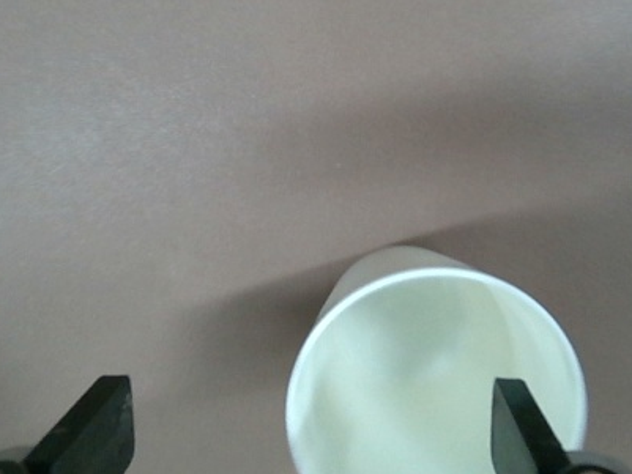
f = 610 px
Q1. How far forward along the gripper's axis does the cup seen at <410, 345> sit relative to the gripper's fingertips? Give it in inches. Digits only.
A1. 2.7

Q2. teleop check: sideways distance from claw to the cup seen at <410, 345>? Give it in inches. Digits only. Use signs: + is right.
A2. 1.3

